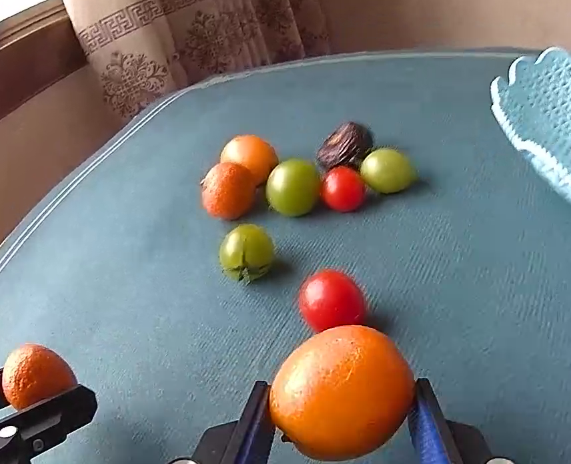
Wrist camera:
Prompt: Which one's nearer, the spot at pixel [308, 388] or the spot at pixel [109, 47]?
Response: spot at pixel [308, 388]

Prompt: Can you tell if the spot at pixel [265, 329] is more than 40cm away from the camera?
Response: No.

Prompt: what is distance of the spot at pixel [186, 29] to the camera
Measure in cm.
Response: 77.1

Prompt: What's the camera's distance to the spot at pixel [47, 79]? Measure in cm.
Response: 62.5

